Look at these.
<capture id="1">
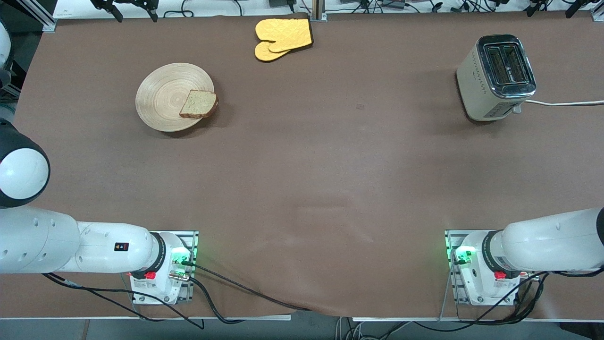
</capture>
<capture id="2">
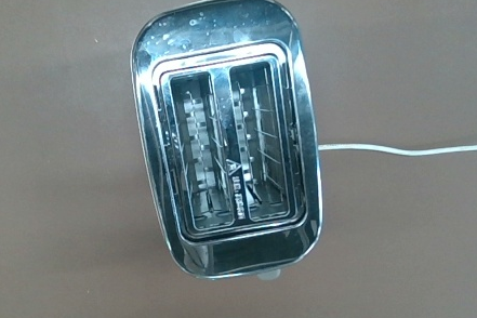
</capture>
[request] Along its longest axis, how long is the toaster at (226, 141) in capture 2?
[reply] 0.247m.
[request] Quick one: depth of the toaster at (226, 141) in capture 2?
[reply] 0.375m.
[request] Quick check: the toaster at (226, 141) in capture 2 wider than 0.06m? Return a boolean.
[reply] True
